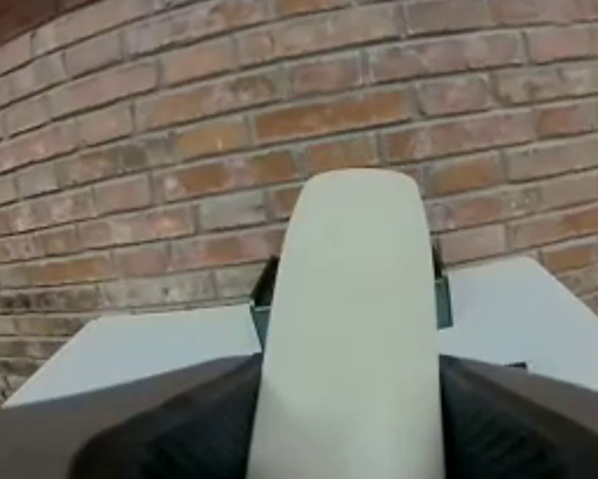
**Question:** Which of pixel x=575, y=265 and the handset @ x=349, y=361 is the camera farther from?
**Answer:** pixel x=575, y=265

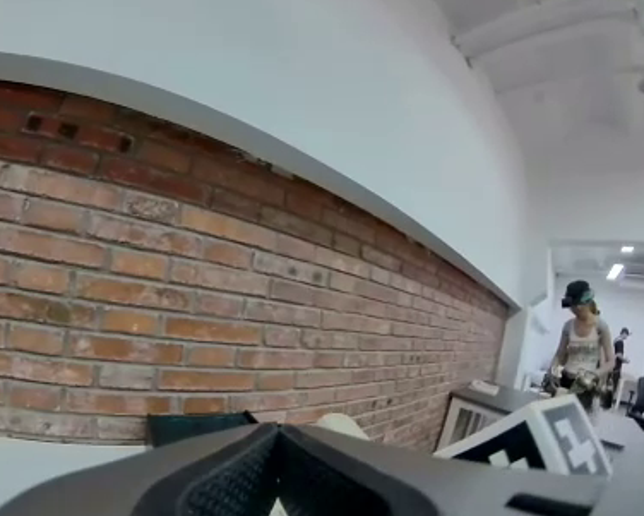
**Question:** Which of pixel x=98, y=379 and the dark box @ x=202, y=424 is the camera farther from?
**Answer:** dark box @ x=202, y=424

